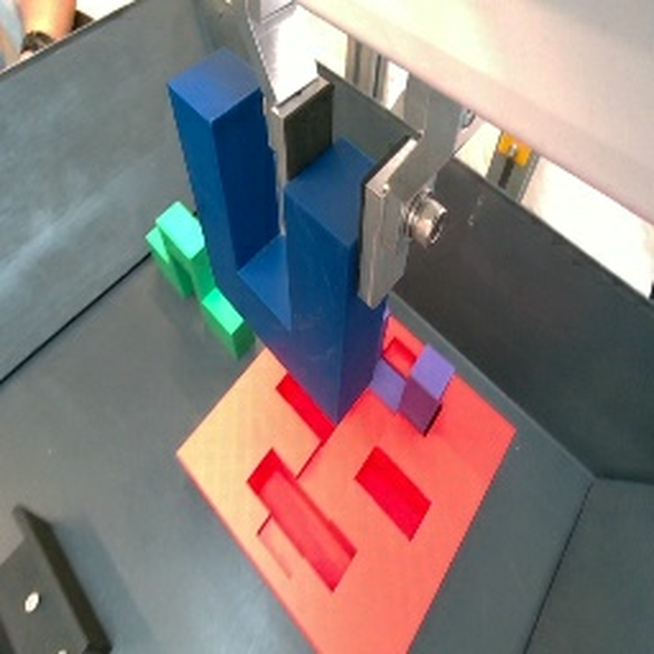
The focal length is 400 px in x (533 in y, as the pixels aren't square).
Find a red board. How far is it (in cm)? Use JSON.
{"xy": [358, 524], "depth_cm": 34.5}
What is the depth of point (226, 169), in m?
0.166
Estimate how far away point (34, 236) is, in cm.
46.5
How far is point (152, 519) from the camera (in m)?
0.396
